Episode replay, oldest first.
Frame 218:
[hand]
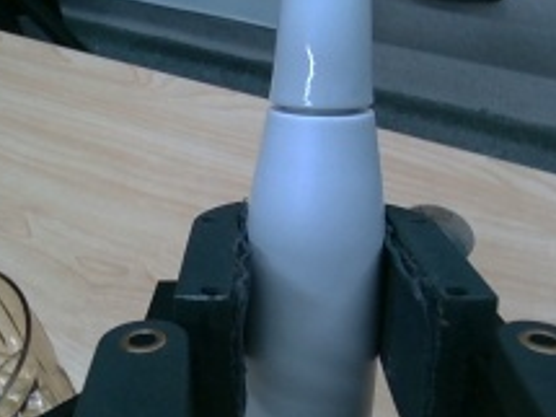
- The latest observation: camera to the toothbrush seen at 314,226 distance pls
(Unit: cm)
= 8.6
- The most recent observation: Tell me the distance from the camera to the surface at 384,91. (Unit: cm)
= 140.5
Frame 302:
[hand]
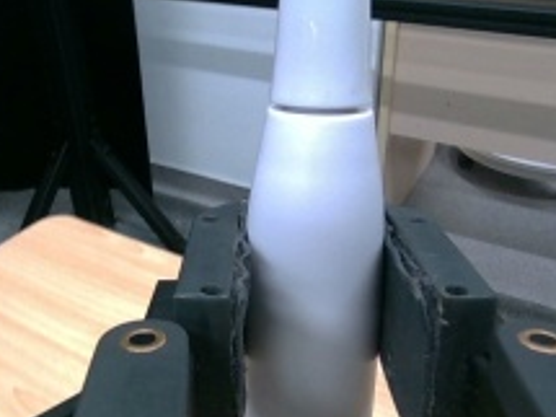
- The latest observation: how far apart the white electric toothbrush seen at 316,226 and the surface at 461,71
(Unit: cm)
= 125.7
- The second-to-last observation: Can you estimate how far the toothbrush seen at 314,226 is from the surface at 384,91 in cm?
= 137.5
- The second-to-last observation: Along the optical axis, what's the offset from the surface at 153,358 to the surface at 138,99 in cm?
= 38.3
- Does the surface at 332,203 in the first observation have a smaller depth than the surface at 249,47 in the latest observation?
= yes
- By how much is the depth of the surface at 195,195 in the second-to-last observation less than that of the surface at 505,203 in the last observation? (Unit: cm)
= 131.0
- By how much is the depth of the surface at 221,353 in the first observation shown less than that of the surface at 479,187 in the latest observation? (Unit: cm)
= 169.3
